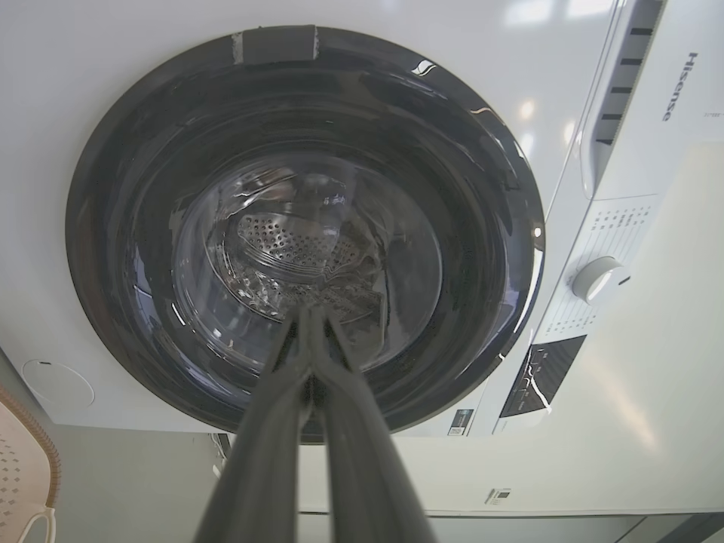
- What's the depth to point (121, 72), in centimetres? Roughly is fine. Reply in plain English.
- Point (121, 72) sits 27 cm from the camera.
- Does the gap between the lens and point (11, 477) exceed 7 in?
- yes
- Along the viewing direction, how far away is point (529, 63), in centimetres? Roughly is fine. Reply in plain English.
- Point (529, 63) has a depth from the camera of 30 cm.
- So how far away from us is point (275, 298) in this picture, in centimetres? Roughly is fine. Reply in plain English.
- The distance between the lens and point (275, 298) is 46 cm.
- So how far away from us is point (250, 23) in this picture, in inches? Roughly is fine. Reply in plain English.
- Point (250, 23) sits 10 in from the camera.
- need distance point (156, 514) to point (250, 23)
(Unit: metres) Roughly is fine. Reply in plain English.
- From point (156, 514) to point (250, 23) it is 1.14 m.
